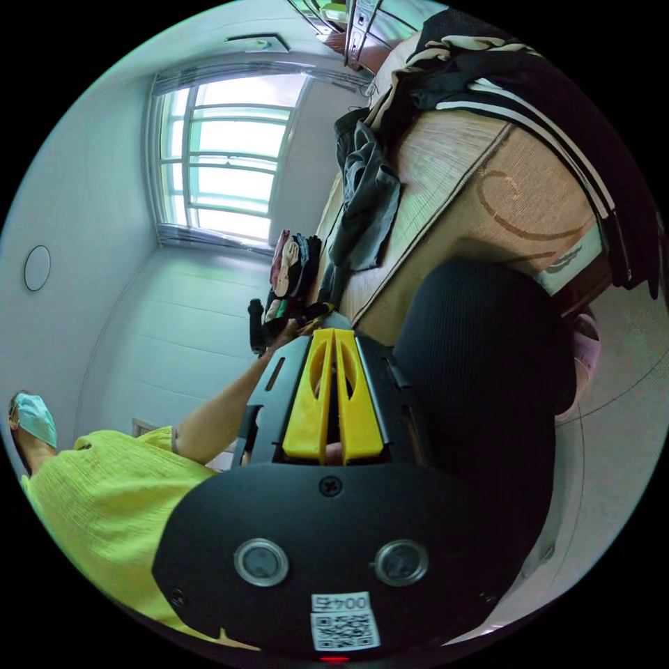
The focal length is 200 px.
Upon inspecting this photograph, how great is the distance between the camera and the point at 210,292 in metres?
2.59

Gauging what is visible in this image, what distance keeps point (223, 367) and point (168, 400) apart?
84.8 cm

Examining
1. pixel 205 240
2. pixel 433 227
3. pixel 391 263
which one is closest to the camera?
pixel 433 227

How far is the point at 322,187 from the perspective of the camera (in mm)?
2138

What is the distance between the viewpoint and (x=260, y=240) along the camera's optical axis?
2.95 meters

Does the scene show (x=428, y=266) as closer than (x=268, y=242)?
Yes

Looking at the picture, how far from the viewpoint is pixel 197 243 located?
2.69 m

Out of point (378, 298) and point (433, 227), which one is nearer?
point (433, 227)

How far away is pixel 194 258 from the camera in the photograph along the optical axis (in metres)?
2.70

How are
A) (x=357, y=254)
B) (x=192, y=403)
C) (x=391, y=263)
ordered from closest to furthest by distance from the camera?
(x=391, y=263) < (x=357, y=254) < (x=192, y=403)

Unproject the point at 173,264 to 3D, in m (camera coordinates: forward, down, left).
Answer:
(2.526, -1.282, 2.805)

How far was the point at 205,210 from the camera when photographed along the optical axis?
234.1cm

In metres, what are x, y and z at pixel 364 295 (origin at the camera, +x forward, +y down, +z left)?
(0.400, -0.090, -0.057)

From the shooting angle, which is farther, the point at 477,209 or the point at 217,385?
the point at 217,385

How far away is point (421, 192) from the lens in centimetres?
23.8

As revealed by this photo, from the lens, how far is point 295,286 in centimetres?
135.4

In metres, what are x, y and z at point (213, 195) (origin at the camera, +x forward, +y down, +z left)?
(2.162, -2.200, 1.896)

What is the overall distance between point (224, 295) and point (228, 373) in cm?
121.4

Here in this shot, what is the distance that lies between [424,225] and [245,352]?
2.61m

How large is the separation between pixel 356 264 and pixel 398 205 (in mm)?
186

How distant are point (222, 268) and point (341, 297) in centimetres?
313.7

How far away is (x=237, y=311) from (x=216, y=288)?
56.6 centimetres

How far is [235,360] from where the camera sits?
2.35 metres
